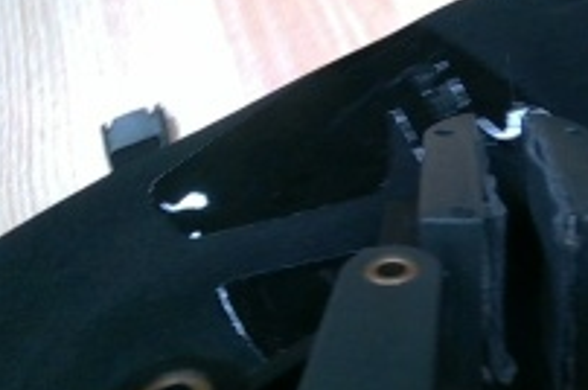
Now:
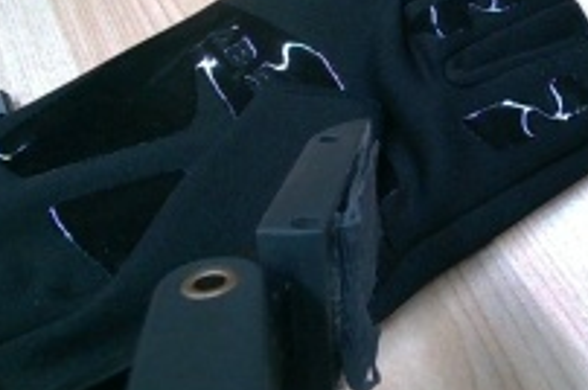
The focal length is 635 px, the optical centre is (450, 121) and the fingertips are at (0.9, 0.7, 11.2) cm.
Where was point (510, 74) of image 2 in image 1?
out of view
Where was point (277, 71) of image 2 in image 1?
[500, 137]
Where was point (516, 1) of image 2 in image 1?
out of view
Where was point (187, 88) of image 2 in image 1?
[376, 138]
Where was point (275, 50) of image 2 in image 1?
[495, 106]
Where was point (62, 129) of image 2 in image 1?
[231, 176]
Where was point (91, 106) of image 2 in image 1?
[264, 148]
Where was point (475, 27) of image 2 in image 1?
out of view
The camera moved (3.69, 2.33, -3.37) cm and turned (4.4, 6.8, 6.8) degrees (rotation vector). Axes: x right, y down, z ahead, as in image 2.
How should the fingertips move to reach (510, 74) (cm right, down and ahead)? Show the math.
In image 1: out of view, so can't triangulate
Depth ≈ 14.7 cm
Right of the camera = (x - centre x) * depth / focal length = (510 - 450) * 14.7 / 635 = 1.4 cm
Down from the camera = (y - centre y) * depth / focal length = (74 - 121) * 14.7 / 635 = -1.1 cm
From the fingertips = (right, down, depth) - fingertips = (1.4, -1.1, 14.7) - (0.9, 0.7, 11.2) = (0.5, -1.8, 3.5) cm
Between the fingers? no
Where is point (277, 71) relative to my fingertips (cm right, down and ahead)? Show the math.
In image 1: (500, 137)
Lens distortion: small
With the camera's turn undone = (500, 137) rotated by (-4.4, -6.8, -6.8) degrees = (429, 184)
Disparity in x = 429 - 277 = 152 px
Pixels from centre = 429 - 450 = -21 px
Depth = (focal length * move right - pixels from centre * move ahead) / disparity = (635 * 3.69 - (-21) * (-3.37)) / 152 = (2343.15 - 70.77) / 152 = 2272.38 / 152 = 14.9 cm
Right of the camera = (x - centre x) * depth / focal length = (277 - 450) * 14.9 / 635 = -4.1 cm
Down from the camera = (y - centre y) * depth / focal length = (71 - 121) * 14.9 / 635 = -1.2 cm
From the fingertips = (right, down, depth) - fingertips = (-4.1, -1.2, 14.9) - (0.9, 0.7, 11.2) = (-5.0, -1.9, 3.7) cm
Between the fingers? no
